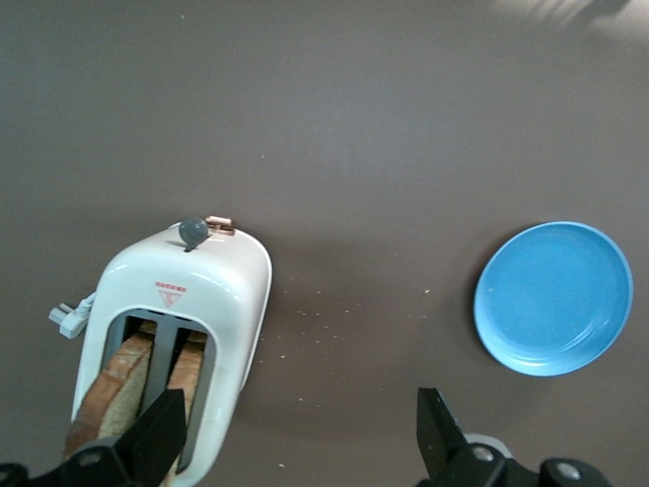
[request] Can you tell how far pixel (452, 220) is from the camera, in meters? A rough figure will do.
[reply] I'd estimate 0.48 meters.
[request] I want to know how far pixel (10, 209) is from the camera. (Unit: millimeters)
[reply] About 445 millimeters.
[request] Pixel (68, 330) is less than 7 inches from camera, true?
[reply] nope
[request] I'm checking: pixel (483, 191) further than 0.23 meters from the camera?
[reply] yep
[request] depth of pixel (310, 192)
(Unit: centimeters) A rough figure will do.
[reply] It's roughly 46 centimeters from the lens.
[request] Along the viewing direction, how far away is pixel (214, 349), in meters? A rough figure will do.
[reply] About 0.32 meters.
